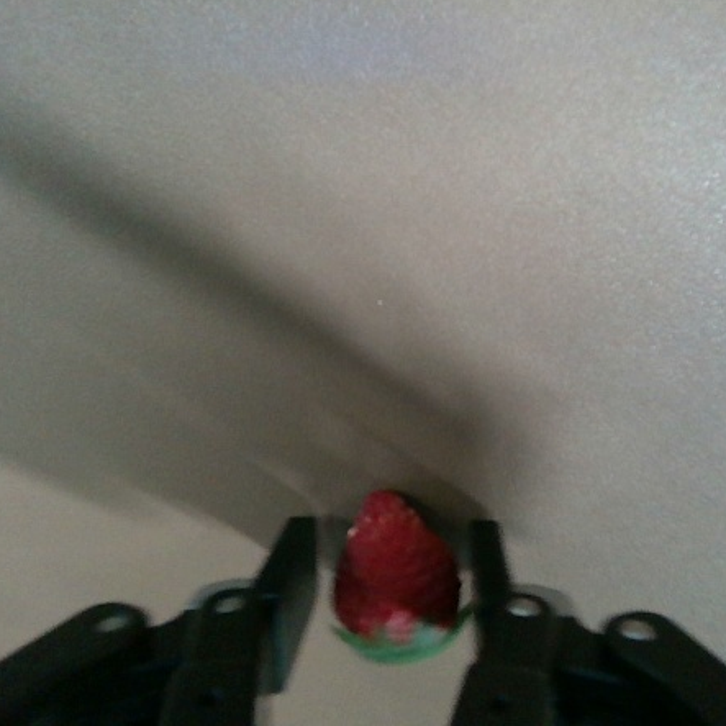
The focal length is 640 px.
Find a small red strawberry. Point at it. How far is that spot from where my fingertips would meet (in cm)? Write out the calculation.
Where the fingertips would meet: at (391, 579), depth ≈ 16.4 cm
Small red strawberry: at (395, 595), depth ≈ 13.5 cm
Forward = object depth − fingertip depth = 13.5 − 16.4 = -2.9 cm
Right of the fingertips ≈ 0.3 cm
Down from the fingertips ≈ -0.8 cm
Total distance = √(forward² + right² + down²) = √((-2.9)² + 0.3² + (-0.8)²) = 3.0 cm
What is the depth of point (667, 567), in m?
0.158
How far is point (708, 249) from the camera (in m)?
0.127
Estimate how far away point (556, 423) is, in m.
0.145
